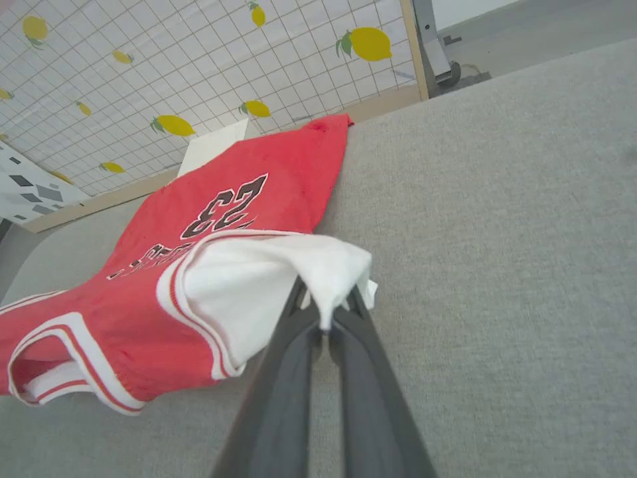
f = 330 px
Depth reading at the surface at column 81, row 186?
1223 mm
1100 mm — is the white grid partition located at column 187, row 79 closer than that to the camera?
yes
Estimate how far from the lens the surface at column 563, row 203 is.
227 mm
Which is the more faraway one, the surface at column 549, row 140 or the surface at column 438, row 398?
the surface at column 549, row 140
How much is the distance from the white grid partition located at column 187, row 79 to the surface at column 549, row 140?
848 mm
Can you tell me which is farther away, the surface at column 434, row 324 or the surface at column 588, row 446?
the surface at column 434, row 324
